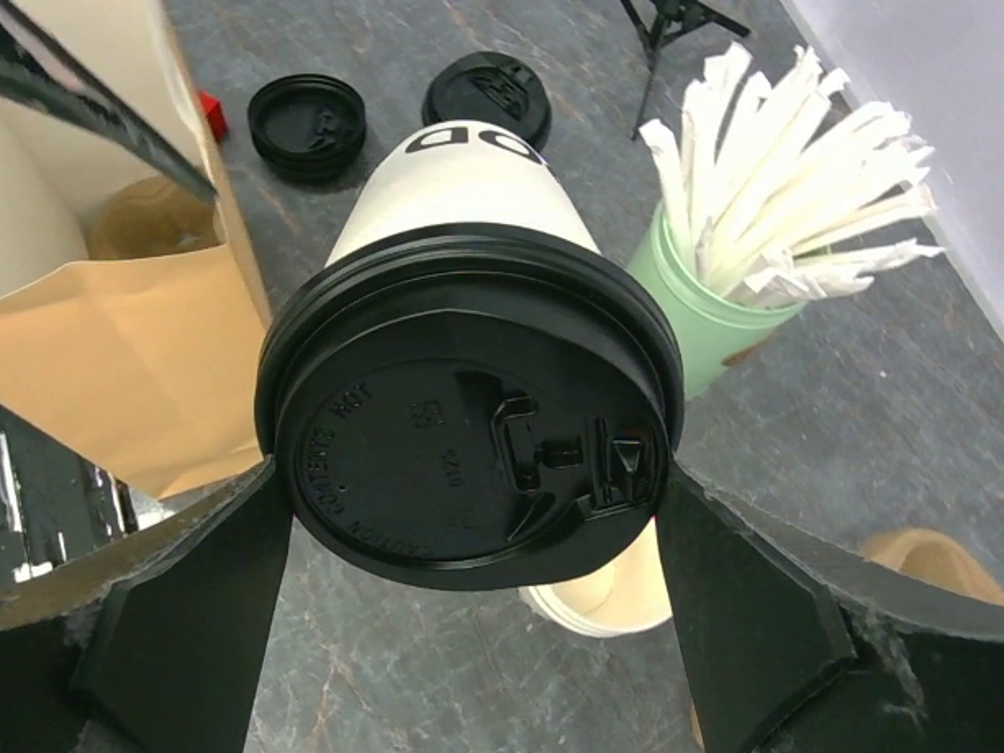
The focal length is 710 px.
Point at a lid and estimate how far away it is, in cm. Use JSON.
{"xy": [490, 89], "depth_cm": 48.3}
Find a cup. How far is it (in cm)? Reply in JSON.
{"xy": [721, 328], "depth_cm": 42.8}
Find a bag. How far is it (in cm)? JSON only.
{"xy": [108, 344], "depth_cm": 28.7}
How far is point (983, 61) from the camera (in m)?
0.58
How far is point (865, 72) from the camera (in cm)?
68.4
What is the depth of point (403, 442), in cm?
13.5
